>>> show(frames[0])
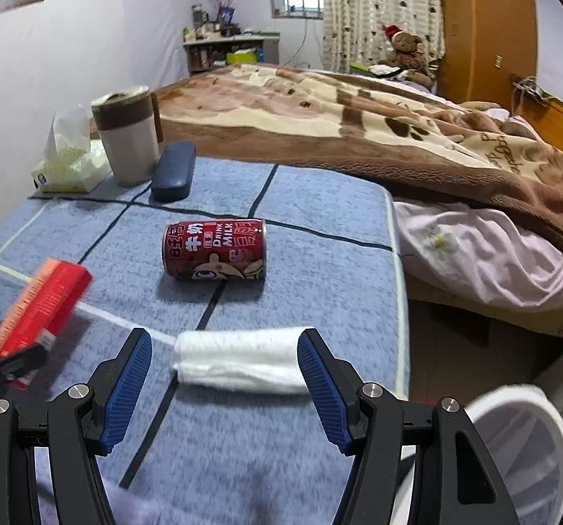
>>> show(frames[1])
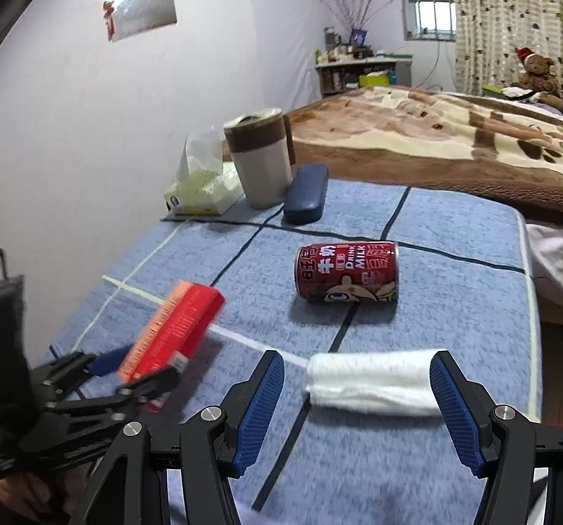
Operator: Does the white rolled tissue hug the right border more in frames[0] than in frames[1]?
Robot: No.
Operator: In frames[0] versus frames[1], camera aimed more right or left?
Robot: Right.
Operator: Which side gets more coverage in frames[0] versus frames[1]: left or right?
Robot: Right.
